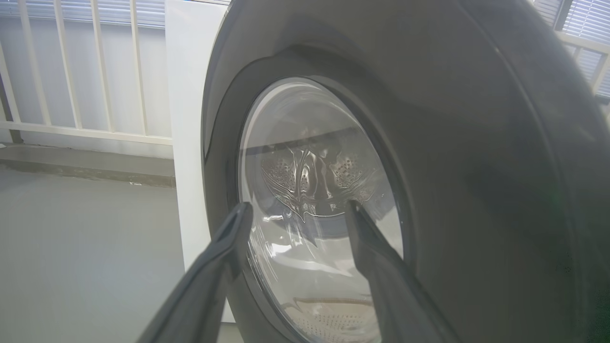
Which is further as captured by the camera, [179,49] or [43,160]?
[43,160]

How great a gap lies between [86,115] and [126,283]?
0.958 metres

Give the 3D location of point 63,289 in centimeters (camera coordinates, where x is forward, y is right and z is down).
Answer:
(61.6, -66.9, 34.7)

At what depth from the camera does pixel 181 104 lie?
0.383m

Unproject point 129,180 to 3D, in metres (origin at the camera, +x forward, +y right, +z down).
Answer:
(1.214, -0.909, 0.081)

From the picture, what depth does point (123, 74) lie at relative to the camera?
3.531 ft

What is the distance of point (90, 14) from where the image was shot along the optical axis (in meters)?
0.918

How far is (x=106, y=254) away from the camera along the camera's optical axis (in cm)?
76.4

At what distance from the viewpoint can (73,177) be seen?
120.0 cm

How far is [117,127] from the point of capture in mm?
1187

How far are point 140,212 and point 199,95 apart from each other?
893 mm

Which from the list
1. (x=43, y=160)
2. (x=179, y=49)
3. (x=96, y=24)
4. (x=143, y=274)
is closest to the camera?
(x=179, y=49)

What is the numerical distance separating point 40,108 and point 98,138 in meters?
0.271

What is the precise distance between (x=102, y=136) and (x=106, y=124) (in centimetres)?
8.5

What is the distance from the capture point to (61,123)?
114.9cm

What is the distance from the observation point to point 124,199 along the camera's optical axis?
3.573 feet

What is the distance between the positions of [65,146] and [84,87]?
0.456 meters

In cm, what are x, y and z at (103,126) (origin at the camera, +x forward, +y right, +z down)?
(117.5, -102.6, -20.3)

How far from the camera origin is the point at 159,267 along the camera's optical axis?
0.744 meters

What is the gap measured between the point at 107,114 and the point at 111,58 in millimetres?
276

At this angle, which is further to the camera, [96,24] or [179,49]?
[96,24]

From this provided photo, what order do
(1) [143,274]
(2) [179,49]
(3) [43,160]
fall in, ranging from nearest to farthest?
1. (2) [179,49]
2. (1) [143,274]
3. (3) [43,160]

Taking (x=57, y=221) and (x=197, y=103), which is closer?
(x=197, y=103)
